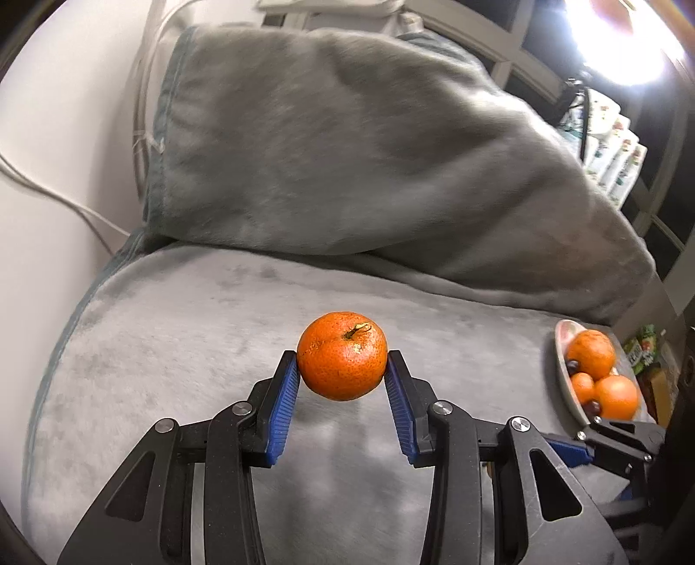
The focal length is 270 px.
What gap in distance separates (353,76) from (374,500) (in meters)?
0.266

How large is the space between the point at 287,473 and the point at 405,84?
0.245 m

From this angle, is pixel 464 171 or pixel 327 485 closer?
pixel 327 485

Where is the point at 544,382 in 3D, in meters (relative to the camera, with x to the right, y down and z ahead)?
(0.210, 0.098, 0.208)

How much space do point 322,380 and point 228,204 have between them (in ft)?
0.534

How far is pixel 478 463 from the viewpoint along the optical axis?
51mm

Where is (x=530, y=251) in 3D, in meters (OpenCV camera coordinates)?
(0.205, -0.040, 0.237)

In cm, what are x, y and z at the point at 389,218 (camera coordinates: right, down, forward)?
(3.6, -5.5, 20.0)

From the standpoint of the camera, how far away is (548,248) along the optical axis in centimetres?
23.0

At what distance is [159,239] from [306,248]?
13.1cm

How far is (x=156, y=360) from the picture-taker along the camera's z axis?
0.133 meters

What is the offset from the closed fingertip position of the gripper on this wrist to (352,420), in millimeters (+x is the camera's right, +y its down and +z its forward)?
(6, 45, 18)

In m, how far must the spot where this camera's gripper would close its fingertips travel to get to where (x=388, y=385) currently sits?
0.030

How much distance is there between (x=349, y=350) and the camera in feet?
0.335

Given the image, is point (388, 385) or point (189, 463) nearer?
point (189, 463)

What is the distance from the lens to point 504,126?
0.510 ft

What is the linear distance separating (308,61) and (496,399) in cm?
29.6

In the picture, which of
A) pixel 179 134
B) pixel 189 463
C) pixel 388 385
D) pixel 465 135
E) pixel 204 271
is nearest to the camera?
pixel 189 463

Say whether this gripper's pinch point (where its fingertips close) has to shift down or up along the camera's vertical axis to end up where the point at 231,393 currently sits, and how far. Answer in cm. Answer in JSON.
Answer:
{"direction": "down", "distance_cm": 2.6}

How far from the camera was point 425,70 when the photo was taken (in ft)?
0.414

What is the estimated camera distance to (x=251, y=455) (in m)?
0.064

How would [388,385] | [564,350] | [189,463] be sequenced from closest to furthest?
[189,463] < [388,385] < [564,350]

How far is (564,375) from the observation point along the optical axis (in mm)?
185

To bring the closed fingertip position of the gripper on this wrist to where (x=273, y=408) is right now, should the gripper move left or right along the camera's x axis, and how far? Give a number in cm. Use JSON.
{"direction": "left", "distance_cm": 2.2}

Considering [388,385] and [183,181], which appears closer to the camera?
[388,385]

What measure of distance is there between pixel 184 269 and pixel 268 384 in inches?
5.82

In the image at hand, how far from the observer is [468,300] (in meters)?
0.277
